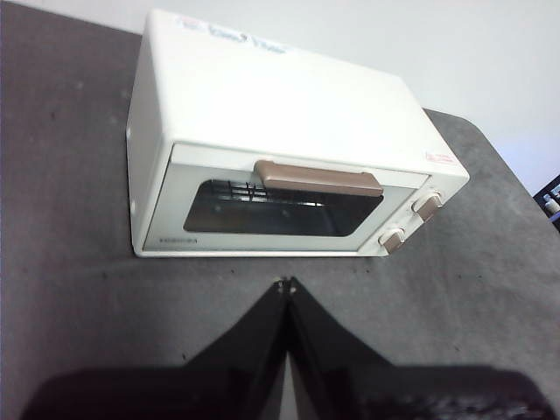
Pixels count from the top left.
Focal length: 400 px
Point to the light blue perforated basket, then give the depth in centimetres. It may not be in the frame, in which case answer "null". null
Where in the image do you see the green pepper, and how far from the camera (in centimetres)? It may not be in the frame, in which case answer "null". null
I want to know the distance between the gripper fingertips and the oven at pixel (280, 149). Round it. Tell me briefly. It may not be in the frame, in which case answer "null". I'd put it at 25 centimetres.
